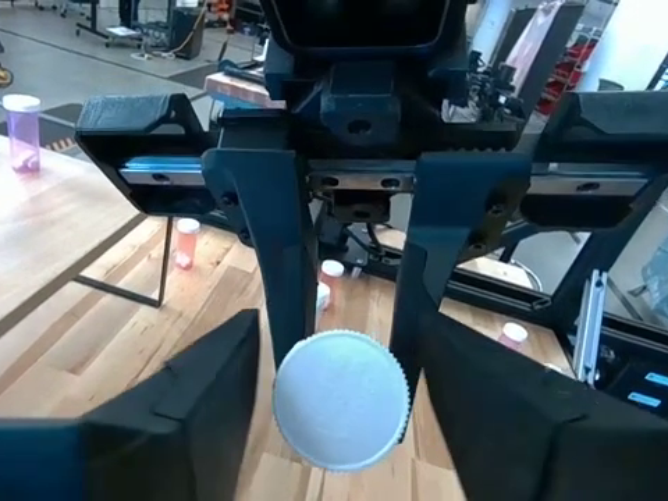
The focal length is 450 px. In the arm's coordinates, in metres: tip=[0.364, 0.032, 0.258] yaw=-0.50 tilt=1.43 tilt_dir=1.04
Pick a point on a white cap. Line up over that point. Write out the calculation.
White cap: at (338, 397)
Spot straight below the gripper: below the picture
Gap right in the picture ≈ -0.005 m
Gap up in the picture ≈ -0.023 m (measured parallel to the ground, though from here the point appears above the landing spot)
Picture right, in the arm's axes = (cos(yaw), sin(yaw)) = (cos(-0.50), sin(-0.50)) = (0.878, -0.479)
Picture up, in the arm's axes = (-sin(yaw), cos(yaw)) = (0.479, 0.878)
Move = gap right × picture right + gap up × picture up = -0.005 × (0.878, -0.479) + (-0.023) × (0.479, 0.878) = (-0.015, -0.018) m
Goal = tip + move = (0.364, 0.032) + (-0.015, -0.018) = (0.349, 0.014) m
Length of the move = √((-0.015)² + (-0.018)²) = 0.023 m
Lined up before the move (within 0.02 m)? 0.023 ≥ 0.02, so no
